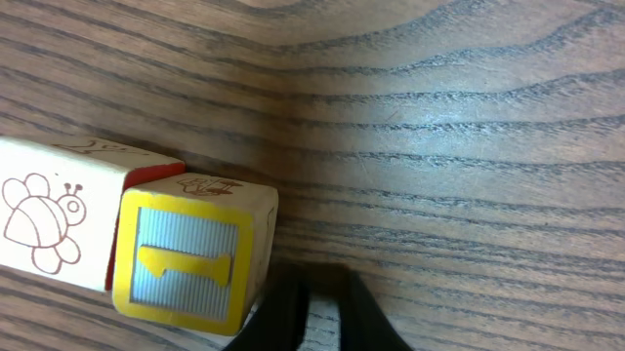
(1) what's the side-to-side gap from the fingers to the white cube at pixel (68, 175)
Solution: Left 5.2cm
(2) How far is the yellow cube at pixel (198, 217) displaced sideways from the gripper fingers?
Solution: Left 2.4cm
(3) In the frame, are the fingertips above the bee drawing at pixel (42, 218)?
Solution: No
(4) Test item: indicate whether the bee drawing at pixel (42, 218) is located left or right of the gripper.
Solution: Left
